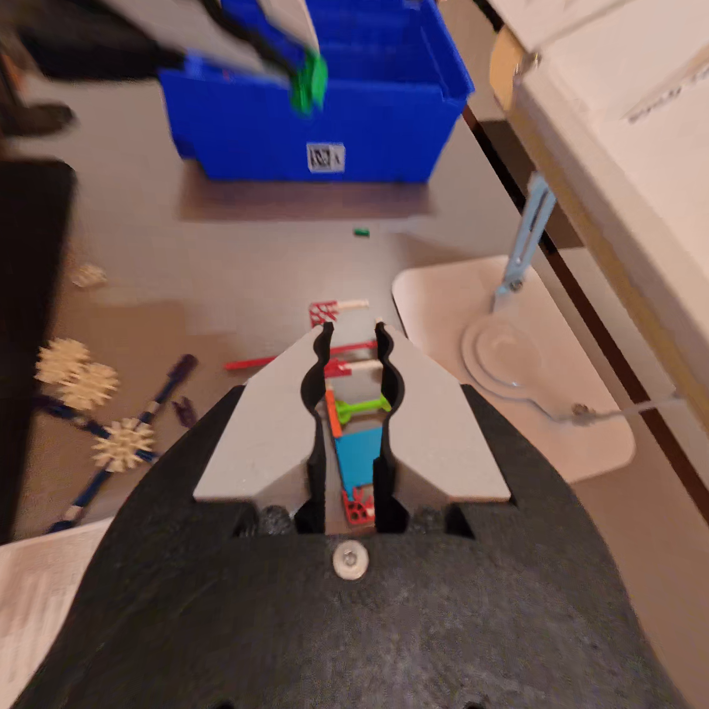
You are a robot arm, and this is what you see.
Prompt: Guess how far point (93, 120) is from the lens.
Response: 14.4 inches

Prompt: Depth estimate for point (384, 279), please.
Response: 12.3 inches

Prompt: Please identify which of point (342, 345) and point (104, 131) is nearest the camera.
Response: point (342, 345)

